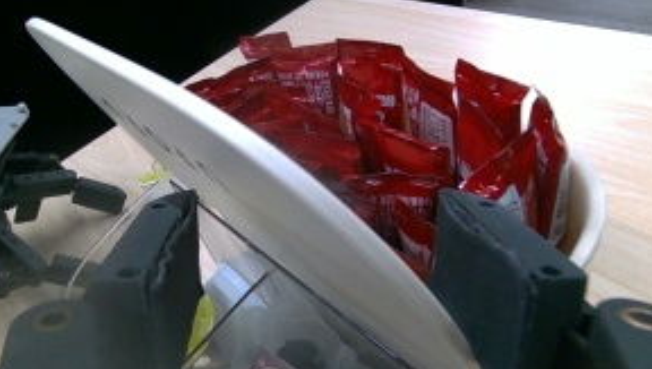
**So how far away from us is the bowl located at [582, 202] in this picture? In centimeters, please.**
14.1

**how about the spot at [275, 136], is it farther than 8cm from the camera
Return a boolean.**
True

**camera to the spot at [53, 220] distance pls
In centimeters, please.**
41.6

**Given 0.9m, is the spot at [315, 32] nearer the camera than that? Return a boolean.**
True

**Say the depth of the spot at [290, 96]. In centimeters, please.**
17.7

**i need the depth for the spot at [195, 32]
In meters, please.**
0.945

